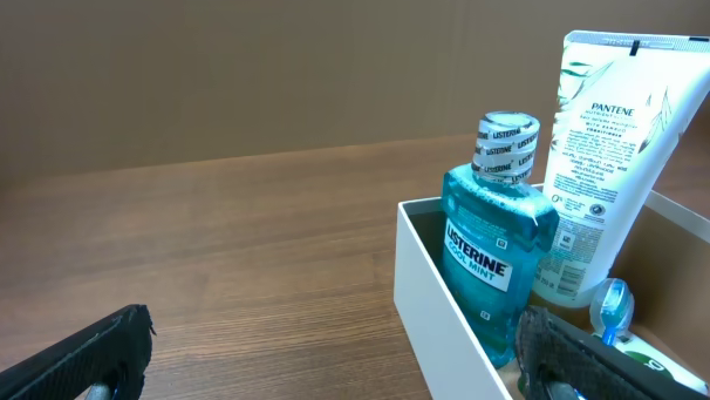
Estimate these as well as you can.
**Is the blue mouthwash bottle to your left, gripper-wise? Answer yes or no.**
no

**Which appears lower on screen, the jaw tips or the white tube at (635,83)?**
In the shot, the jaw tips appear lower than the white tube at (635,83).

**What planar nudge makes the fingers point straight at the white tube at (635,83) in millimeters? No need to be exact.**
Just 172 mm right and 32 mm up.

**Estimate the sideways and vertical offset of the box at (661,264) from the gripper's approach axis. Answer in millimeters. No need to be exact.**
Move 235 mm right and 95 mm down.

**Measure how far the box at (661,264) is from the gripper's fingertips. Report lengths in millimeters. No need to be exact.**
Estimated at 294 mm.

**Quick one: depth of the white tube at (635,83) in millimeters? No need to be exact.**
215 mm or so.

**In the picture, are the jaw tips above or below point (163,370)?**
In the picture, the jaw tips are above point (163,370).

